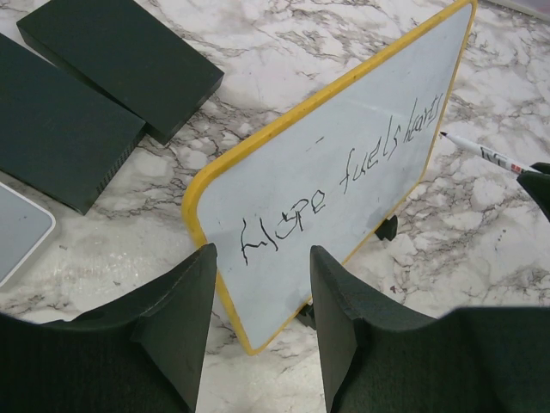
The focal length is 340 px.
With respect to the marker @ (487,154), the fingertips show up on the left side of the frame.
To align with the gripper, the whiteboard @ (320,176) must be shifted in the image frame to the left.
